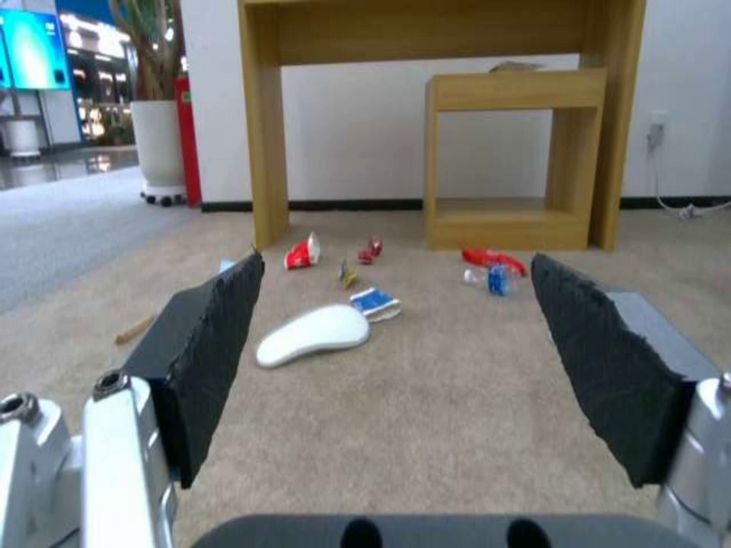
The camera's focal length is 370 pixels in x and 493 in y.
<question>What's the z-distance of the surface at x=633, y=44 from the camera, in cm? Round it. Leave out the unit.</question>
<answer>116</answer>
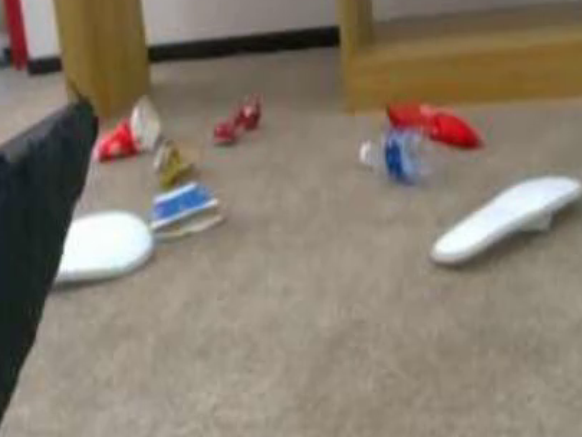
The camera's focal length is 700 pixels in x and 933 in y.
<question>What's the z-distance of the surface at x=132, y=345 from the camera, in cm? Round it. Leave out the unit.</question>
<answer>85</answer>
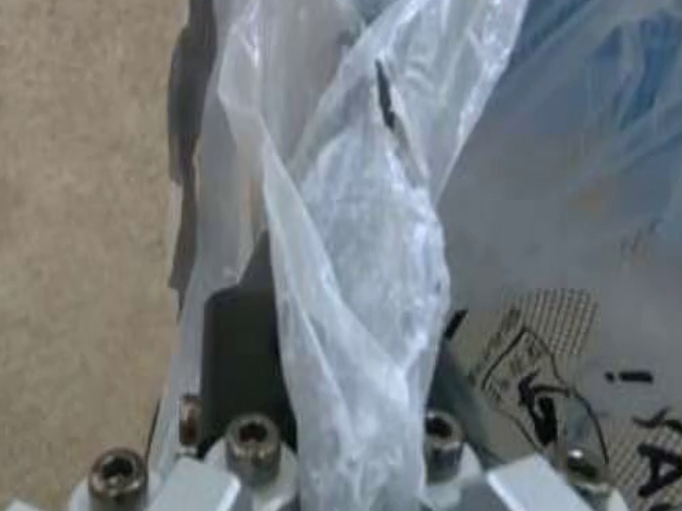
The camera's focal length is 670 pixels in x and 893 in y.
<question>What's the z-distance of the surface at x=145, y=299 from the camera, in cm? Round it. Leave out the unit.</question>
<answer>47</answer>
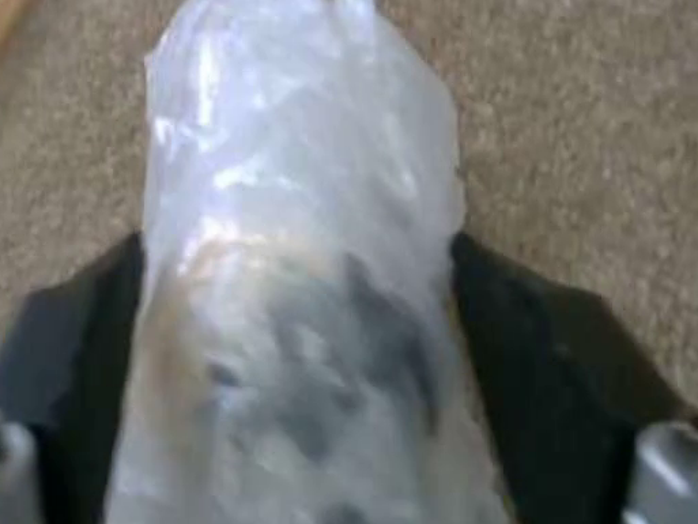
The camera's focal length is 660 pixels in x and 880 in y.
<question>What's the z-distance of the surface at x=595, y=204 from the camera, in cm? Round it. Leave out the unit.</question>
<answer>16</answer>
